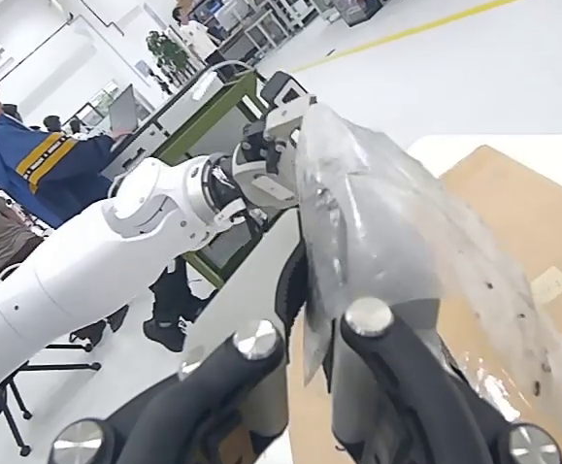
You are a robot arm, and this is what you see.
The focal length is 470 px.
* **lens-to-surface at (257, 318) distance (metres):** 0.09
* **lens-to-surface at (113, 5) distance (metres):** 5.85
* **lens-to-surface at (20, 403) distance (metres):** 3.01
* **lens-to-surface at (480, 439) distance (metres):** 0.07
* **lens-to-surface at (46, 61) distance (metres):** 5.93
